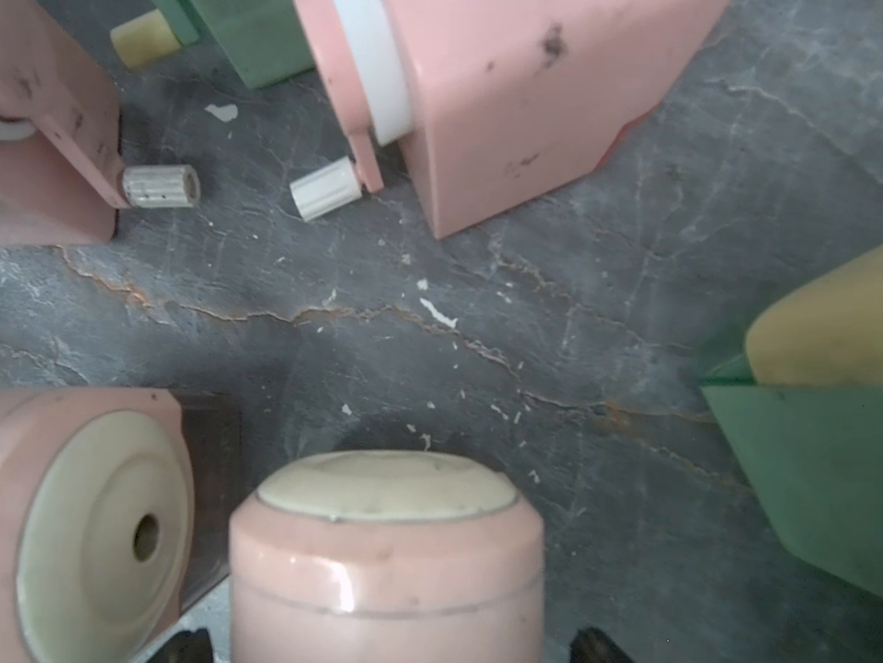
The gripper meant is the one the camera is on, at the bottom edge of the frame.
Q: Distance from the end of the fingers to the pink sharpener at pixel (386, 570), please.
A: 44 mm.
